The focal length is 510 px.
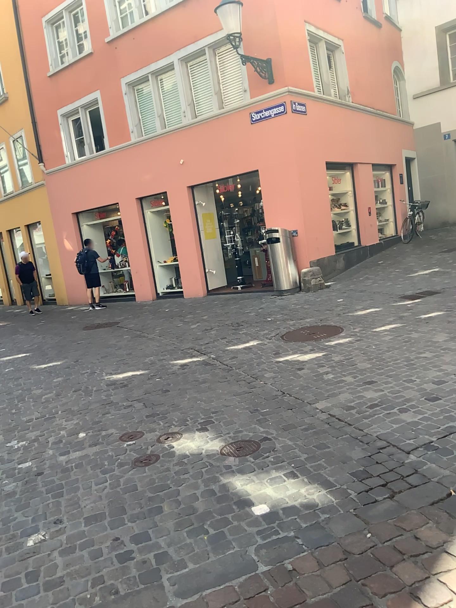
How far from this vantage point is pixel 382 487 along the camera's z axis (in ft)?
8.14

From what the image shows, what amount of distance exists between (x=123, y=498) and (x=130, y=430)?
3.34 feet

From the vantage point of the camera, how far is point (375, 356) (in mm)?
4648

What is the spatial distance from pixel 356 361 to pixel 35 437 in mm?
2780

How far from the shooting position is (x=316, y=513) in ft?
7.64

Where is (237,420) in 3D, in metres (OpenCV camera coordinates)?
(0.06, 0.84, 3.62)

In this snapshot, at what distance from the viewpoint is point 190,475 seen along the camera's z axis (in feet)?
9.36

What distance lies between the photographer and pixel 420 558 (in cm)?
195

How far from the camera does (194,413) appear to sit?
389cm

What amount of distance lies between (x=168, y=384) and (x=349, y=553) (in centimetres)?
296

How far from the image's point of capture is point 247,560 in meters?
2.06

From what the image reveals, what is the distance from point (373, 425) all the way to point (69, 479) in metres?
1.90

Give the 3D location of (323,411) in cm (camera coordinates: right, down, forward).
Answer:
(66, 76, 357)

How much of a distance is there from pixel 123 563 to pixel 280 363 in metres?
2.96

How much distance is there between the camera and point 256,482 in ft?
8.79

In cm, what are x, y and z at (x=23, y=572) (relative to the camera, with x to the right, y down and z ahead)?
(-90, 118, 222)

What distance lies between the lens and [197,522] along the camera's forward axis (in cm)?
238
